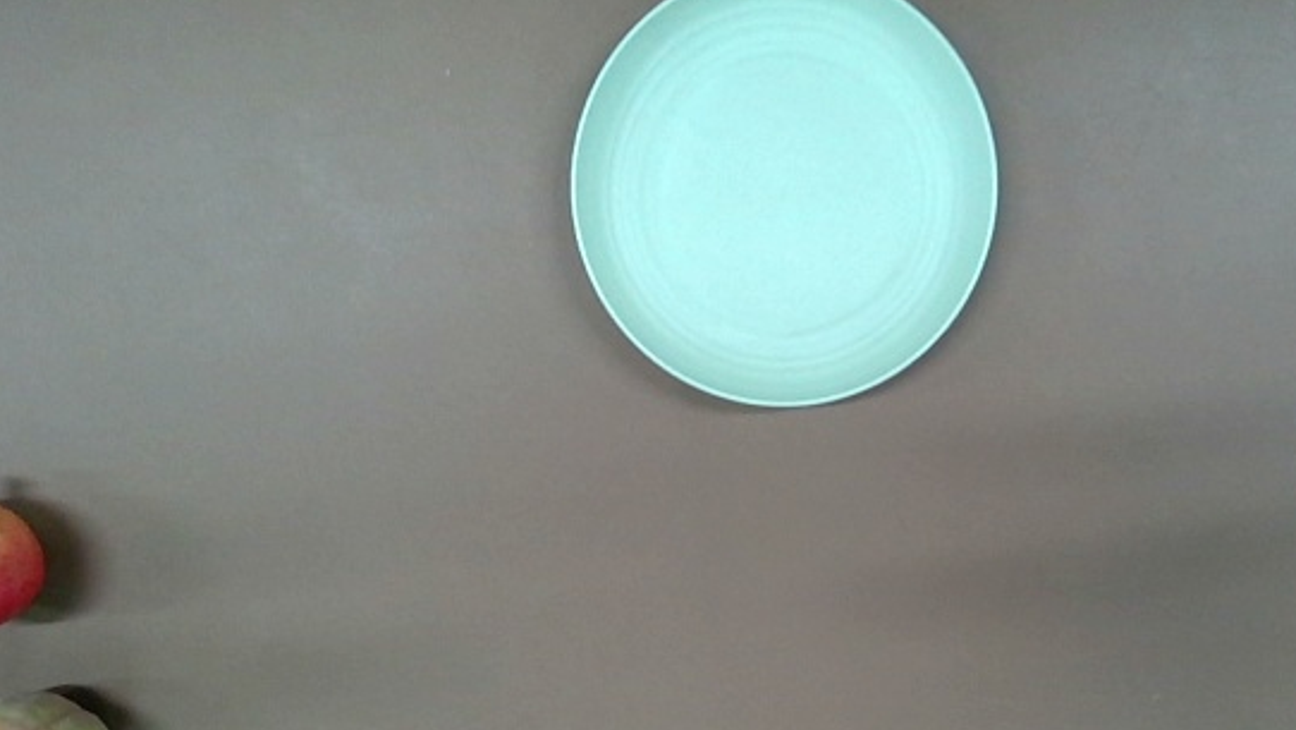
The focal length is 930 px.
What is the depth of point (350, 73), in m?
0.496
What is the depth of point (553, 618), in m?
0.565
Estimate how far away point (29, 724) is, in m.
0.525
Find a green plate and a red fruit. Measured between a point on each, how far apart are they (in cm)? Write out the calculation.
Green plate: pixel (787, 156), depth ≈ 50.6 cm
Red fruit: pixel (17, 551), depth ≈ 51.3 cm
Difference in the image plane ≈ 48.2 cm
Depth difference = 51.3 - 50.6 = 0.7 cm
Straight-line distance = sqrt(difference in the image plane^2 + depth difference^2) = sqrt(48.2^2 + 0.7^2) = 48.2 cm
